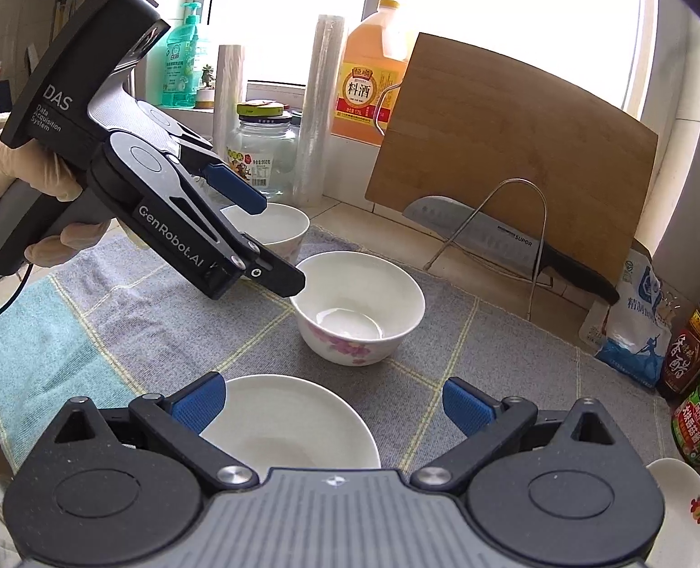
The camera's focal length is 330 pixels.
Q1. depth from camera for the spot at (x=534, y=390)
Answer in a sentence.
A1. Its depth is about 28.0 centimeters.

Q2. Compute the depth of the spot at (x=311, y=250) in camera coordinates. Answer in a sentence.
A2. The camera is 39.4 centimeters from the spot at (x=311, y=250).

Q3. How much distance lies between the spot at (x=443, y=27) and the spot at (x=542, y=98), point to point? Tell me briefly.
A3. Roughly 21.0 centimeters in a straight line.

Q4. Is the spot at (x=170, y=32) farther from the camera than the spot at (x=443, y=27), or is it the other way around? Answer in a sentence.
A4. That would be the spot at (x=170, y=32).

